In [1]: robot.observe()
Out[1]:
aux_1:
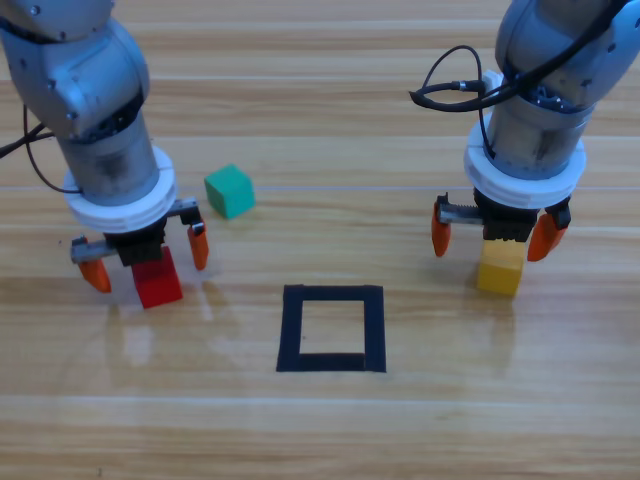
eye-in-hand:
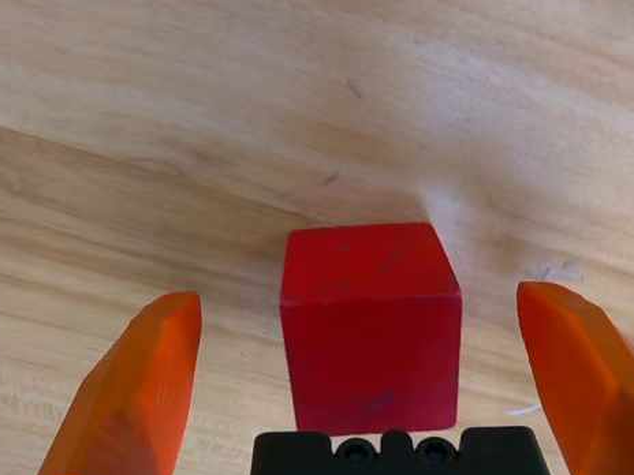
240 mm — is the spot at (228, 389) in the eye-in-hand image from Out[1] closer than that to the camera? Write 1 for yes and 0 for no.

1

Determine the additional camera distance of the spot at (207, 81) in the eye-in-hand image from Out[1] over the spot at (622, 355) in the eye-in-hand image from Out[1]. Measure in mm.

Approx. 35 mm.

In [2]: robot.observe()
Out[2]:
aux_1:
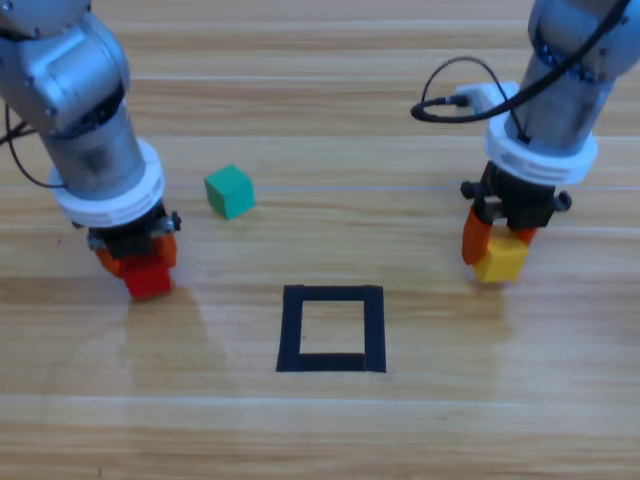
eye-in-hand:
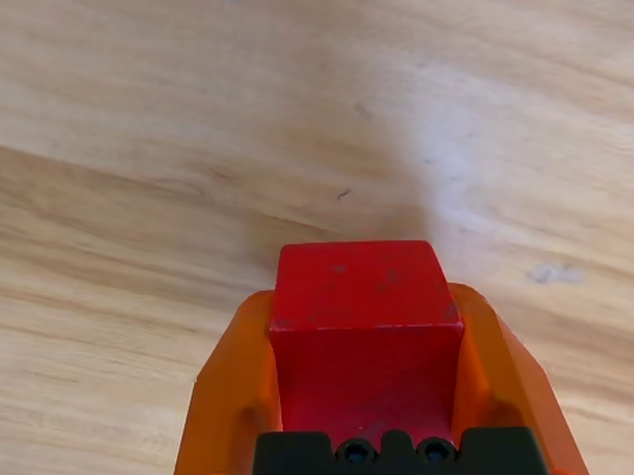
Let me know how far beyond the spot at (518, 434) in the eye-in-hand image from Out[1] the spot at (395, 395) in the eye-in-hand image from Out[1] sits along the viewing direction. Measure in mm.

Approx. 43 mm.

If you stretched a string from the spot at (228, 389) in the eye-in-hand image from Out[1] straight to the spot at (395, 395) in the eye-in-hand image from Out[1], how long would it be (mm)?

Approx. 75 mm.

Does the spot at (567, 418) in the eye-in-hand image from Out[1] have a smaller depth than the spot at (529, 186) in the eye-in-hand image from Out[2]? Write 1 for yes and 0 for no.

1

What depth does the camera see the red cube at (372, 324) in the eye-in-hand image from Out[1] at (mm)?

Approx. 113 mm.

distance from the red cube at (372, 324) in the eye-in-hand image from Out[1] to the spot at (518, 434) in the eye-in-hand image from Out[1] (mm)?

Approx. 41 mm.

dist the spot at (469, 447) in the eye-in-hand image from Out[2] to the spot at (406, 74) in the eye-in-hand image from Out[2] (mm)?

Approx. 99 mm.

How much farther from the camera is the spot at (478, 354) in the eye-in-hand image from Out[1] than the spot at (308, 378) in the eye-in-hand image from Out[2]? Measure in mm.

50 mm.

